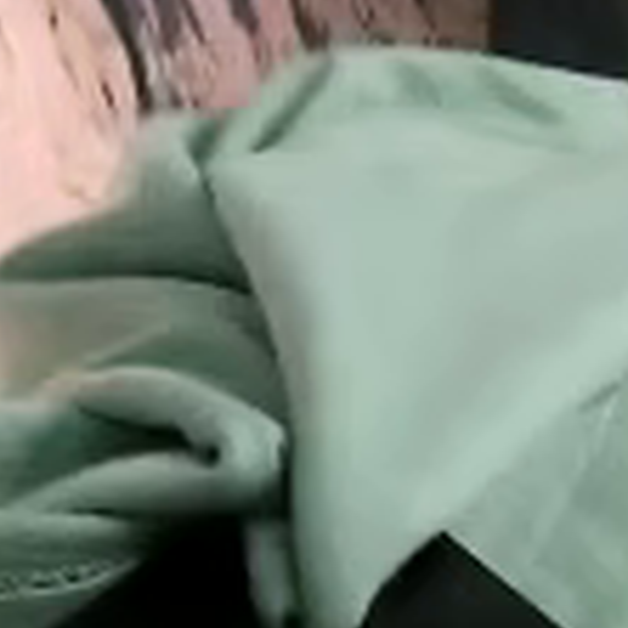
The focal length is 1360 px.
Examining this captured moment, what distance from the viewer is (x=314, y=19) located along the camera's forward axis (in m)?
0.743

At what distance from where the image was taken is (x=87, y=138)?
61.5 centimetres

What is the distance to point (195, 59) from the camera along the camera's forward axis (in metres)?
0.679

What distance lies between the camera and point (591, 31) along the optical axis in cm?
93.5

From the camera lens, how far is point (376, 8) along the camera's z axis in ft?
2.588

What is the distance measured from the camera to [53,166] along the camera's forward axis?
1.963 ft

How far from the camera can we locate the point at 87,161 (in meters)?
0.612
